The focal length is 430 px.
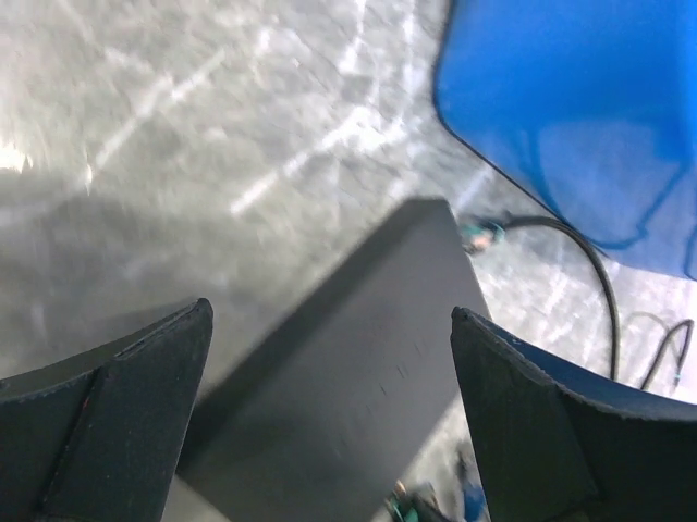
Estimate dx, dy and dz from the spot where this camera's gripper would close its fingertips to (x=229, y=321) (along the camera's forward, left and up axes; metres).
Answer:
(0.016, 0.040, -0.005)

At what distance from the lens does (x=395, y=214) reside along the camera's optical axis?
213 millimetres

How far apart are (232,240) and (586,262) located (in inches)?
13.56

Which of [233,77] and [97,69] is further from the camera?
[233,77]

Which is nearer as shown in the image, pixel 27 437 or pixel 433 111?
pixel 27 437

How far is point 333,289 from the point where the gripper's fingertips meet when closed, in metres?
0.035

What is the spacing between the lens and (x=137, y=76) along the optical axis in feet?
0.446

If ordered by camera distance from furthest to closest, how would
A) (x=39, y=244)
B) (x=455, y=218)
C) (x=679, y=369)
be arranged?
(x=679, y=369) > (x=455, y=218) > (x=39, y=244)

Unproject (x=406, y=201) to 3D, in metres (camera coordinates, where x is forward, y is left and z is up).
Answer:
(0.221, -0.031, 0.032)

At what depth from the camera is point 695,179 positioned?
17.0 cm

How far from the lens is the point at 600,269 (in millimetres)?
405

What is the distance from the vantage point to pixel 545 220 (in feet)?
1.062

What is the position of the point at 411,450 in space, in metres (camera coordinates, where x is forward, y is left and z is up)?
(0.205, -0.031, -0.091)

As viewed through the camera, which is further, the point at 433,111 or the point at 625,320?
the point at 625,320

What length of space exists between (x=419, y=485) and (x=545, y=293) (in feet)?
0.586

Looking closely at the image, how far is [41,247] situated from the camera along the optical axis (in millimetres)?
124

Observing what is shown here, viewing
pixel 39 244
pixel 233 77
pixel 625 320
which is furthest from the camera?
pixel 625 320

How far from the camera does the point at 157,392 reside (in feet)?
0.353

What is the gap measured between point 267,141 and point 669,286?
25.38 inches

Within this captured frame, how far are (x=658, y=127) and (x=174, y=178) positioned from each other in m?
0.169

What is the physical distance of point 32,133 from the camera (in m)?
0.120

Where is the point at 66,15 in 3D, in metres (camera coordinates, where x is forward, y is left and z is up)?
(0.123, 0.081, 0.072)

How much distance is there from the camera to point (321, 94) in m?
0.182

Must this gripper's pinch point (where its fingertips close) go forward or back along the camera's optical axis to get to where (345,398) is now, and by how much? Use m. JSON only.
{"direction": "forward", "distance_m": 0.024}

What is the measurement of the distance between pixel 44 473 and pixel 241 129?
0.126 meters

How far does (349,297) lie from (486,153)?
13.4 cm

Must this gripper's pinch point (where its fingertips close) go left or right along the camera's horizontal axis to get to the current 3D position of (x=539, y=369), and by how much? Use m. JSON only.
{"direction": "right", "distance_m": 0.047}
